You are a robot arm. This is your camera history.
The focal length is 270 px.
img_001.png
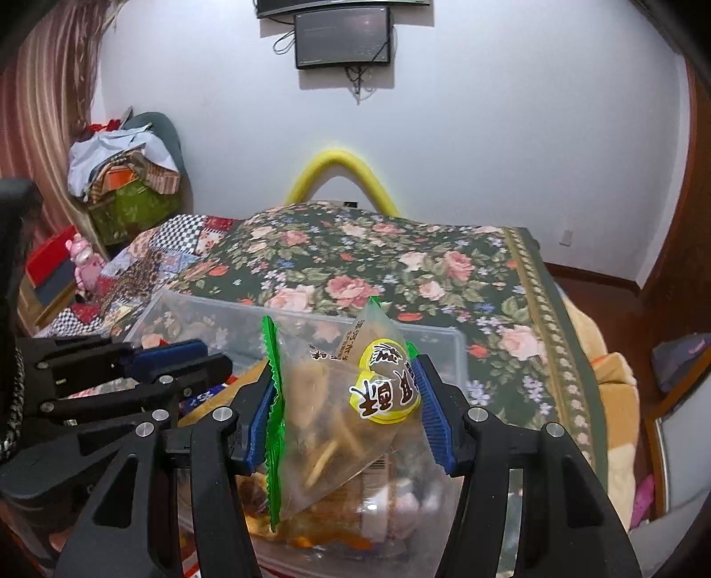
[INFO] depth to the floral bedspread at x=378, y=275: 385 millimeters
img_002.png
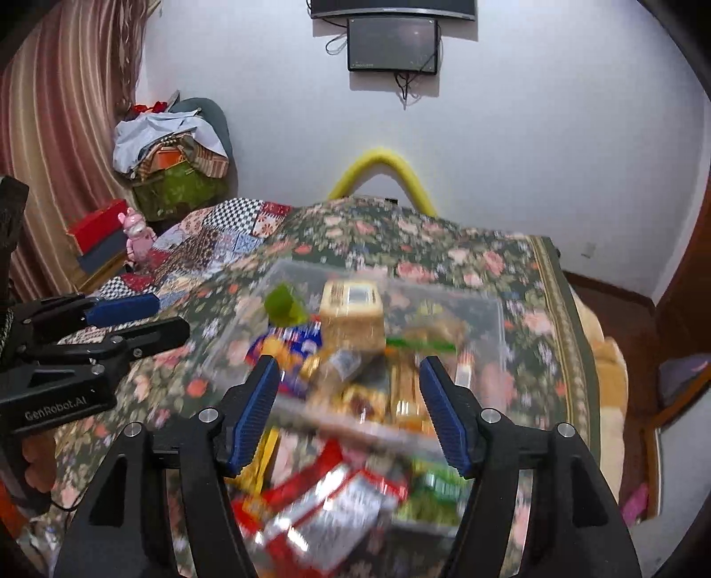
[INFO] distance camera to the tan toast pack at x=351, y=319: 228 millimeters
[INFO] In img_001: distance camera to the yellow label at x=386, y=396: 95 millimeters
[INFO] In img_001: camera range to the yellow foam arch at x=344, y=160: 1146 millimeters
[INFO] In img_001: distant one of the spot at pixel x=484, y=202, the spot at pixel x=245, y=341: the spot at pixel x=484, y=202
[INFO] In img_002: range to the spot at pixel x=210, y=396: 274 millimeters
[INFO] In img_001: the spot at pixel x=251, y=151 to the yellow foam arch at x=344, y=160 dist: 479 millimeters
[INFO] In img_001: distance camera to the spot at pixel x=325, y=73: 894 millimeters
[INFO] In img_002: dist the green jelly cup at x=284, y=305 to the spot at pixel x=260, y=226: 671 millimeters
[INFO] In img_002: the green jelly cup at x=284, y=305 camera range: 277 millimeters
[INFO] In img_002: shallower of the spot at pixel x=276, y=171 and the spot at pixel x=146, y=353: the spot at pixel x=146, y=353
